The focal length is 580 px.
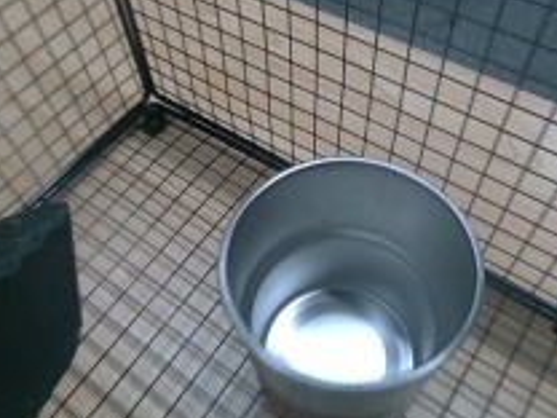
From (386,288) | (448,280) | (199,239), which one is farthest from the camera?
(199,239)

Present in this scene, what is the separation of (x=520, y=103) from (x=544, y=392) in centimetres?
16.2

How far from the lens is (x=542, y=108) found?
32.1cm

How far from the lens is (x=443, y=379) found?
240 mm

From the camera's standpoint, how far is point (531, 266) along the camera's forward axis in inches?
10.46

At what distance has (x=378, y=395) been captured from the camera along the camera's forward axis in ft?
0.51

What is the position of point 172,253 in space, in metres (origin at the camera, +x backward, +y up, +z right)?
(-0.282, -0.021, -0.051)

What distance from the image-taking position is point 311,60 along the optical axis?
13.91 inches

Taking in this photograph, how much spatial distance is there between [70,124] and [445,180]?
0.21 m

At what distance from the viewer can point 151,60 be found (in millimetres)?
359

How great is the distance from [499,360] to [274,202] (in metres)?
0.12

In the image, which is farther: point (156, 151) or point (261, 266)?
point (156, 151)

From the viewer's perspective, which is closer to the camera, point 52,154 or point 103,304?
point 103,304

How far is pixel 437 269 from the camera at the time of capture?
0.20 metres

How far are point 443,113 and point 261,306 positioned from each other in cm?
16.6

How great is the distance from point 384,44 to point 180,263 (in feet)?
0.62

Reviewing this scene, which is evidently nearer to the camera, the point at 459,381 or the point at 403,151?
the point at 459,381

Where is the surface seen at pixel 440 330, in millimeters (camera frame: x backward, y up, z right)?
(-200, -41, 55)

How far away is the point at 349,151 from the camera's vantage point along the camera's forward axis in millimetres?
313

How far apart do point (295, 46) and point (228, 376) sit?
0.21m

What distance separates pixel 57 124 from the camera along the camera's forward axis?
1.093 feet

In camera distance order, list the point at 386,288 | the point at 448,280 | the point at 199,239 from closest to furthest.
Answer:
1. the point at 448,280
2. the point at 386,288
3. the point at 199,239

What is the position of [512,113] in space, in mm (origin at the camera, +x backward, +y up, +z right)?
(-321, 52, 129)
